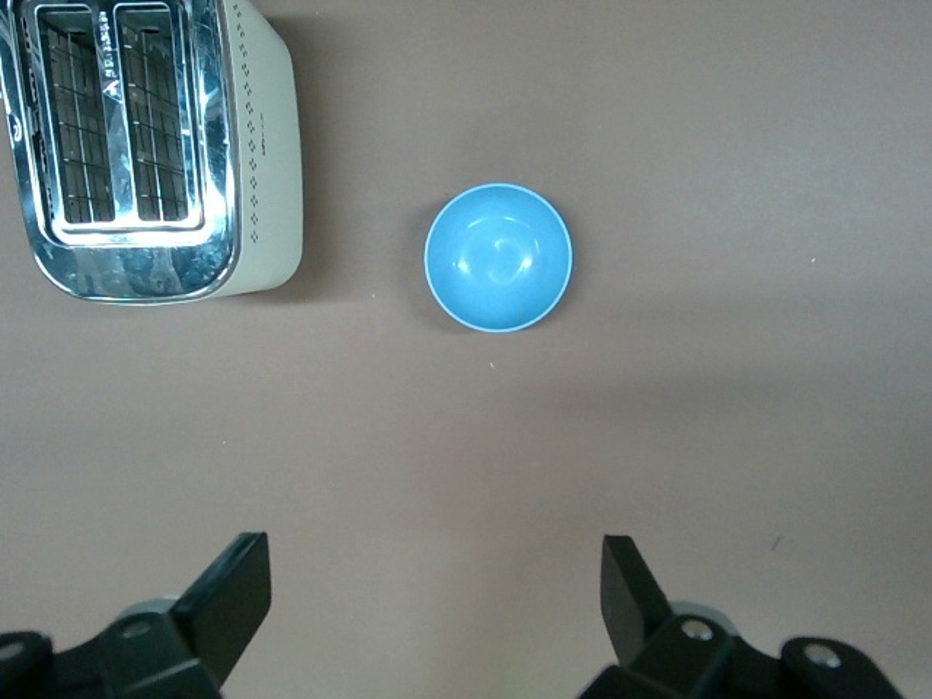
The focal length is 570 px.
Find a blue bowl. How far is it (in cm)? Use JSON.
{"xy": [497, 251], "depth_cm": 55.6}
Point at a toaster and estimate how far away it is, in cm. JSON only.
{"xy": [153, 109], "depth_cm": 41.8}
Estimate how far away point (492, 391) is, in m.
0.591
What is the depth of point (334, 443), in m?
0.601
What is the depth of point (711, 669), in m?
0.096
